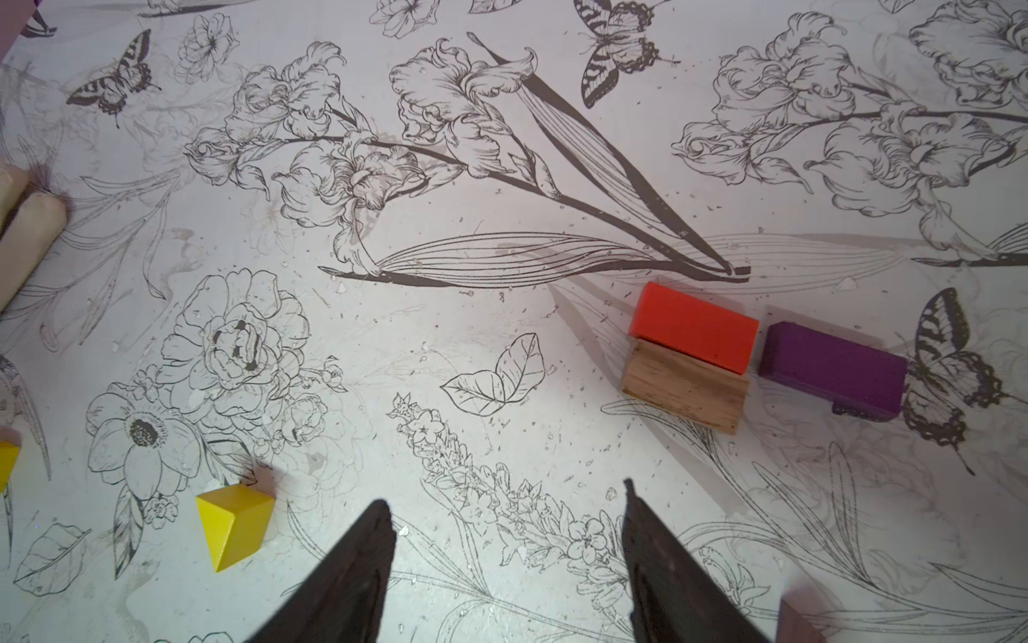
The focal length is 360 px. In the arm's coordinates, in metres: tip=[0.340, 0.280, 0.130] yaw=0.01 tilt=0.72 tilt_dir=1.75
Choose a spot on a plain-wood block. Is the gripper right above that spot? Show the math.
Plain-wood block: pixel (683, 384)
Where the gripper would land: (535, 462)
Error right in the picture ≈ 0.080 m
Error up in the picture ≈ 0.040 m
Picture right, in the arm's axes = (cos(yaw), sin(yaw)) = (cos(0.01), sin(0.01)) = (1.000, 0.010)
Picture up, in the arm's axes = (-sin(yaw), cos(yaw)) = (-0.010, 1.000)
Move = error right × picture right + error up × picture up = 0.080 × (1.000, 0.010) + 0.040 × (-0.010, 1.000) = (0.080, 0.041) m
Target = tip + move = (0.340, 0.280) + (0.080, 0.041) = (0.420, 0.321) m
Length of the move = √(0.080² + 0.041²) = 0.090 m
Lined up (within 0.02 m)? 0.090 ≥ 0.02, so no
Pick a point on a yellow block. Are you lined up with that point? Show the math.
Yellow block: pixel (237, 507)
Where the gripper would land: (535, 462)
Error right in the picture ≈ -0.167 m
Error up in the picture ≈ -0.025 m
Picture right, in the arm's axes = (cos(yaw), sin(yaw)) = (cos(0.01), sin(0.01)) = (1.000, 0.010)
Picture up, in the arm's axes = (-sin(yaw), cos(yaw)) = (-0.010, 1.000)
Move = error right × picture right + error up × picture up = -0.167 × (1.000, 0.010) + (-0.025) × (-0.010, 1.000) = (-0.167, -0.027) m
Target = tip + move = (0.340, 0.280) + (-0.167, -0.027) = (0.173, 0.253) m
Length of the move = √((-0.167)² + (-0.027)²) = 0.169 m
Lined up (within 0.02 m)? 0.169 ≥ 0.02, so no
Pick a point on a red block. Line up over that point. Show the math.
Red block: pixel (676, 320)
Where the gripper would land: (535, 462)
Error right in the picture ≈ 0.080 m
Error up in the picture ≈ 0.073 m
Picture right, in the arm's axes = (cos(yaw), sin(yaw)) = (cos(0.01), sin(0.01)) = (1.000, 0.010)
Picture up, in the arm's axes = (-sin(yaw), cos(yaw)) = (-0.010, 1.000)
Move = error right × picture right + error up × picture up = 0.080 × (1.000, 0.010) + 0.073 × (-0.010, 1.000) = (0.079, 0.074) m
Target = tip + move = (0.340, 0.280) + (0.079, 0.074) = (0.419, 0.354) m
Length of the move = √(0.079² + 0.074²) = 0.108 m
Lined up already (within 0.02 m)? 0.108 ≥ 0.02, so no
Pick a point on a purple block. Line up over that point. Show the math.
Purple block: pixel (837, 369)
Where the gripper would land: (535, 462)
Error right in the picture ≈ 0.156 m
Error up in the picture ≈ 0.048 m
Picture right, in the arm's axes = (cos(yaw), sin(yaw)) = (cos(0.01), sin(0.01)) = (1.000, 0.010)
Picture up, in the arm's axes = (-sin(yaw), cos(yaw)) = (-0.010, 1.000)
Move = error right × picture right + error up × picture up = 0.156 × (1.000, 0.010) + 0.048 × (-0.010, 1.000) = (0.156, 0.050) m
Target = tip + move = (0.340, 0.280) + (0.156, 0.050) = (0.496, 0.330) m
Length of the move = √(0.156² + 0.050²) = 0.164 m
Lined up already (within 0.02 m)? 0.164 ≥ 0.02, so no
